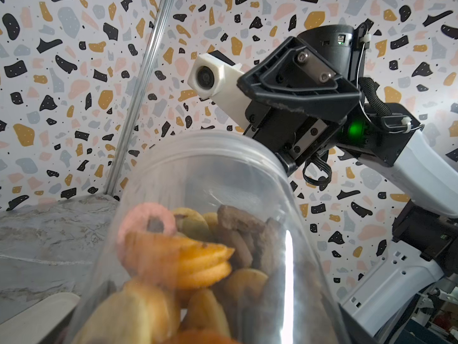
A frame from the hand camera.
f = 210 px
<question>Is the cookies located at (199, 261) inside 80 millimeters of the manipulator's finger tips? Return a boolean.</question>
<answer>true</answer>
